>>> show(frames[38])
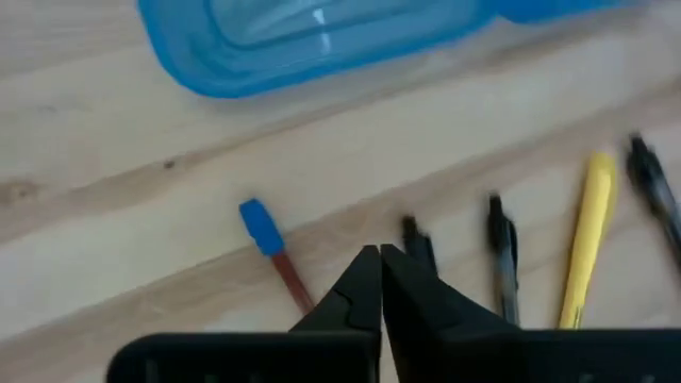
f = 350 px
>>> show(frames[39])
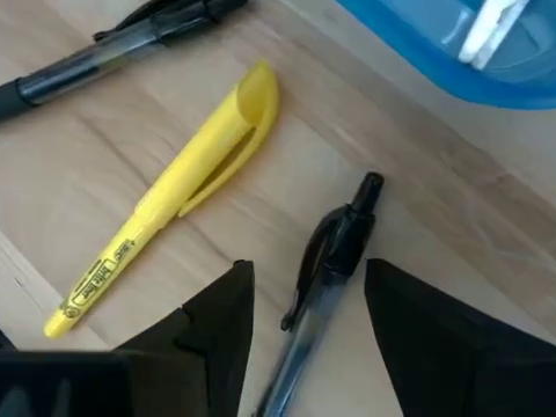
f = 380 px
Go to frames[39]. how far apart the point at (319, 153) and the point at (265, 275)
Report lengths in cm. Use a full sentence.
Measured in 3D, the distance from the point at (319, 153) to the point at (265, 275) is 4.2 centimetres.

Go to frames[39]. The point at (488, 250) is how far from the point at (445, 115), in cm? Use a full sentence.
The point at (445, 115) and the point at (488, 250) are 4.0 centimetres apart.

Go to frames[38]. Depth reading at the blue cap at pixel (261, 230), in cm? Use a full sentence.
The blue cap at pixel (261, 230) sits 15.6 centimetres from the camera.

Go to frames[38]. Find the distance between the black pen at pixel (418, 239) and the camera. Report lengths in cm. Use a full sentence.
The image puts the black pen at pixel (418, 239) at a depth of 17.3 centimetres.

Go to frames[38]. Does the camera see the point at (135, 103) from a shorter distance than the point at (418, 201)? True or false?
true

